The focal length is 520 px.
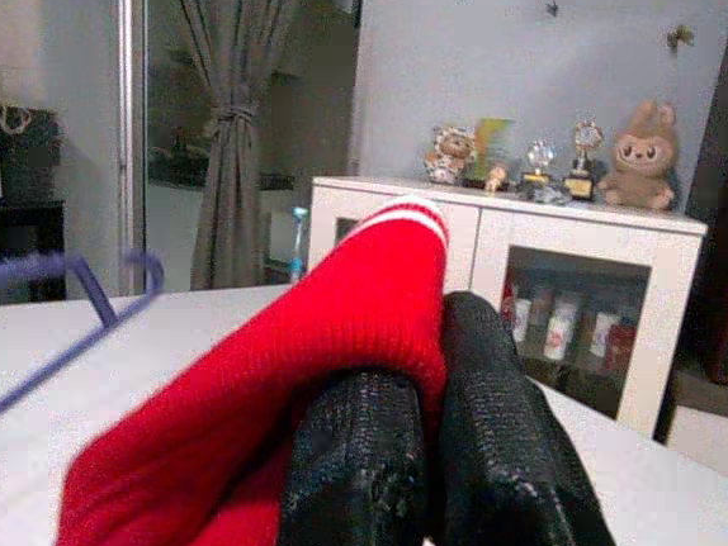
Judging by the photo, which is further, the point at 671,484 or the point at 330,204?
the point at 330,204

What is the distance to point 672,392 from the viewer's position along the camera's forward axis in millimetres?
905

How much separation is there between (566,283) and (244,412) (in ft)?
3.159

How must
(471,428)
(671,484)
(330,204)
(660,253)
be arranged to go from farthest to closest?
(330,204) → (660,253) → (671,484) → (471,428)

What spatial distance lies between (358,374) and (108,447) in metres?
0.044

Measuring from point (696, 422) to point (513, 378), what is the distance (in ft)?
3.290

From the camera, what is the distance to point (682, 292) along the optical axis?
847 mm

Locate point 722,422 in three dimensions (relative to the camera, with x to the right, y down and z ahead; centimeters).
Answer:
(60.1, 25.1, 85.4)

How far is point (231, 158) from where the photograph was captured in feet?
4.733

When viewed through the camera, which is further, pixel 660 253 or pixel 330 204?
pixel 330 204

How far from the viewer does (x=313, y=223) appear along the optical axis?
112.6cm

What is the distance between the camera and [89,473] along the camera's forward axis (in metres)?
0.082

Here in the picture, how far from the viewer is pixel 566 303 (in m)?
0.963

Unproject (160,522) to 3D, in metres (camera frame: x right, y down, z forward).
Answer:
(-0.031, 0.038, 0.080)

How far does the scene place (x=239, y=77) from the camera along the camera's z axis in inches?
55.96

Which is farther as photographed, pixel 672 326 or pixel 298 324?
pixel 672 326

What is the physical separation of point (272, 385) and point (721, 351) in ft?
3.401

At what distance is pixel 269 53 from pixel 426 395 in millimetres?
1497

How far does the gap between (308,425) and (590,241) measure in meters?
0.930

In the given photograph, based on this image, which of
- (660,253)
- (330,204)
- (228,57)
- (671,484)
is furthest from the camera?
(228,57)

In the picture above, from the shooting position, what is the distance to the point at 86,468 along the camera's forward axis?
0.082 m

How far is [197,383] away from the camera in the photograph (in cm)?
7.4

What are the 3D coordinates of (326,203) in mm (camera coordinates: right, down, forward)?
(-81, -150, 1099)
